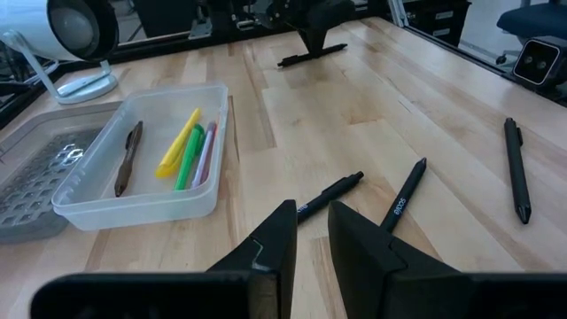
Operator: Need depth of the spot at <188, 22> from the camera. In metres, please. Digits only.
Robot: 0.857
Operator: Along the viewing direction, how far away is the spot at <19, 40> in metres? Digits only.
Robot: 0.430
Operator: Give the depth of the spot at <274, 229> relative to the camera. In metres, please. Digits only.
Robot: 0.079
Operator: How far apart are the spot at <236, 258> and the spot at <188, 22> in real space, point to point in metres? Digits only.
Robot: 0.950
